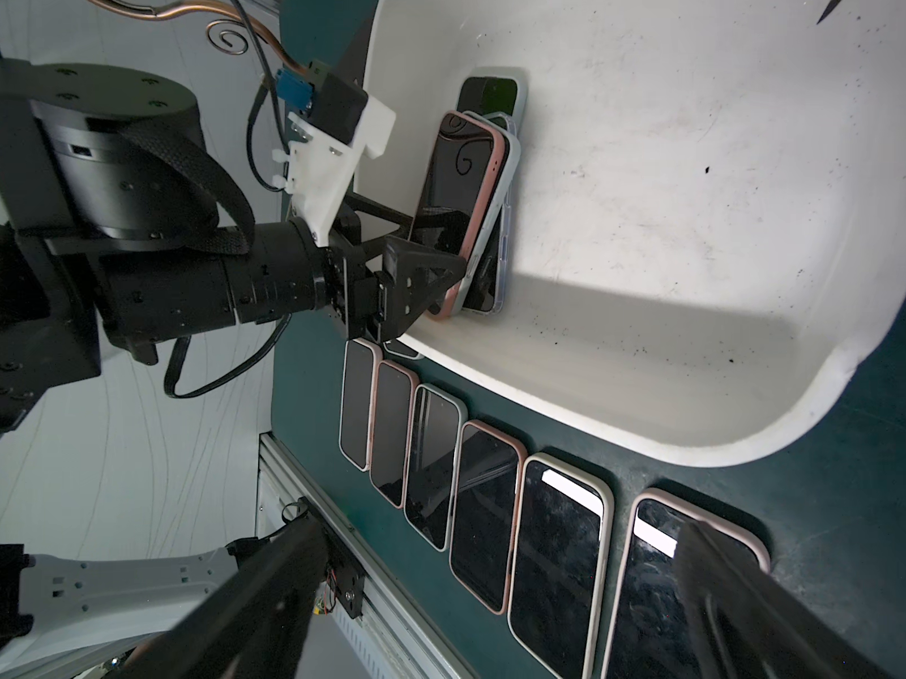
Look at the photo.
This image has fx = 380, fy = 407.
- How far must I translate sideways so my jaws align with the edge-up phone seen at (650, 649)? Roughly is fine.
- 104 mm right.
- Right or left: which way to slide the gripper toward the pink-edged phone seen at (397, 383)?
- Left.
- From the tips of the fingers, how far forward along the approach axis is the edge-up phone seen at (650, 649)? Roughly is fine.
- 74 mm.
- Given the wrist camera frame, should the end effector be moved up or down to point directly at the edge-up phone seen at (650, 649)?
- Down.
- How far to go forward till I'm level with the pink-edged phone seen at (397, 383)? Roughly is fine.
- 298 mm.
